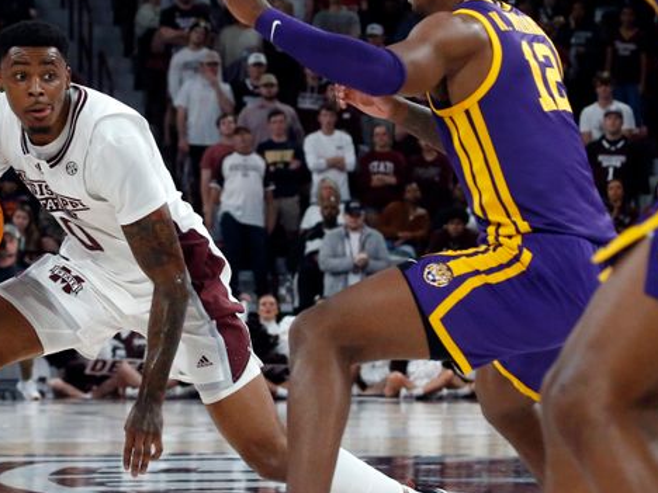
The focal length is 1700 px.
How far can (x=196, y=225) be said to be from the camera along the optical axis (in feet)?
18.9

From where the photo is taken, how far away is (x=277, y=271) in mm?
18037

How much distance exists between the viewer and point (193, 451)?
1056 cm

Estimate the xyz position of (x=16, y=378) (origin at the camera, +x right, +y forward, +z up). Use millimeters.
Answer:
(-3206, 17282, -1355)

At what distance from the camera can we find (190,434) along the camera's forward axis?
12.0 meters

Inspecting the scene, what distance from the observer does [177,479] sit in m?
8.75

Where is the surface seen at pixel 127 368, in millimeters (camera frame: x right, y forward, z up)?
(-1975, 16543, -1198)

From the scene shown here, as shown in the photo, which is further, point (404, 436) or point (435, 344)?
point (404, 436)

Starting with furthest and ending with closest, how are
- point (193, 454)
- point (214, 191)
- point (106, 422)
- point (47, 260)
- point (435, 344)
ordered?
point (214, 191) → point (106, 422) → point (193, 454) → point (47, 260) → point (435, 344)

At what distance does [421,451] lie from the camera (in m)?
10.6

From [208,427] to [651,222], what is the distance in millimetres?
9842

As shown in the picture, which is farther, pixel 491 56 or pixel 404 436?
pixel 404 436

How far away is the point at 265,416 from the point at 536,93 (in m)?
1.39

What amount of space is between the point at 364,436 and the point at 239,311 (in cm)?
613

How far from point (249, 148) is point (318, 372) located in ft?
41.5

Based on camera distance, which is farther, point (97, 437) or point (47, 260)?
point (97, 437)

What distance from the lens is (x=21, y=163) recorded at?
5624mm

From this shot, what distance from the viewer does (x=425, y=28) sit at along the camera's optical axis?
4.72m

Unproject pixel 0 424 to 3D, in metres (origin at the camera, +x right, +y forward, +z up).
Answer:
(-2.45, 12.59, -1.33)

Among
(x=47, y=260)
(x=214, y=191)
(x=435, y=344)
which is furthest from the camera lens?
(x=214, y=191)

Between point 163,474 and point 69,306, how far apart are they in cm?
362

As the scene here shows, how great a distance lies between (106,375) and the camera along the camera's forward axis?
1669 cm

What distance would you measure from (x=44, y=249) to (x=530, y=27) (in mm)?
11867
